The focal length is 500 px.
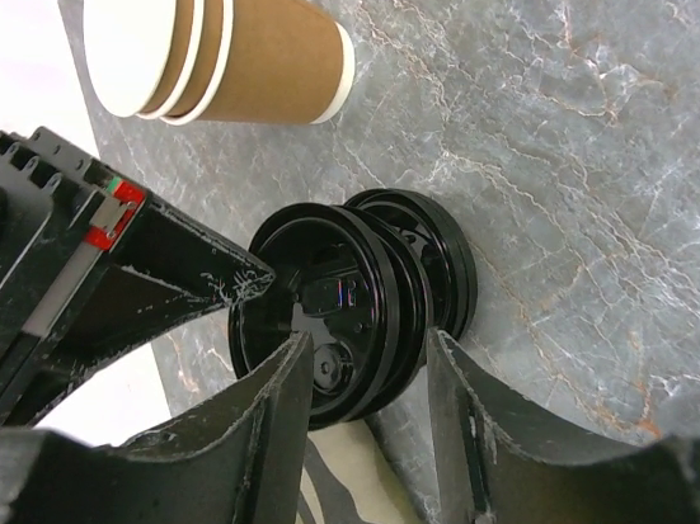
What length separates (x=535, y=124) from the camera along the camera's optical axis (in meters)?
0.22

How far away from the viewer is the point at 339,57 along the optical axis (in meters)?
0.28

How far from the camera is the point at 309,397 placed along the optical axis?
0.438ft

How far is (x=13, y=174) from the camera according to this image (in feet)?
0.50

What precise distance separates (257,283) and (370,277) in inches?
2.30

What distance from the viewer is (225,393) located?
9.8 centimetres

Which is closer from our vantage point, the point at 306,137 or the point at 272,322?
the point at 272,322

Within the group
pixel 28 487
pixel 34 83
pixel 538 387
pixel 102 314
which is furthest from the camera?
pixel 34 83

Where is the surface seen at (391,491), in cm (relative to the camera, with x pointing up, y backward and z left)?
(-12.4, -26.3, -2.3)

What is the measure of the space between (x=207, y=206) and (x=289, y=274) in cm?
20.8

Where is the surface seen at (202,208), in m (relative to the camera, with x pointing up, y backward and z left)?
(0.044, -0.416, 0.120)

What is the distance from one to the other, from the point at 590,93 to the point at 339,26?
0.15m

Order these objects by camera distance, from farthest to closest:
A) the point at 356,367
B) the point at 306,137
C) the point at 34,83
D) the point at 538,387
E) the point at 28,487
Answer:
the point at 34,83 > the point at 306,137 > the point at 538,387 > the point at 356,367 > the point at 28,487

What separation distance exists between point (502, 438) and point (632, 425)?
161 mm

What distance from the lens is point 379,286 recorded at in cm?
18.0

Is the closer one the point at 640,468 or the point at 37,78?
the point at 640,468

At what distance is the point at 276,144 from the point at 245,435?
0.954ft

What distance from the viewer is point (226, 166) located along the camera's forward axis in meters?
0.39

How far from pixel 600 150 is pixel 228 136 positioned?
273 millimetres

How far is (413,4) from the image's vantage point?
261 millimetres

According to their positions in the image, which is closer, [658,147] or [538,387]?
[658,147]

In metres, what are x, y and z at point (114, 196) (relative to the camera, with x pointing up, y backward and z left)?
(0.018, -0.142, 0.065)

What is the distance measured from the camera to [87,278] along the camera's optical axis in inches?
5.64
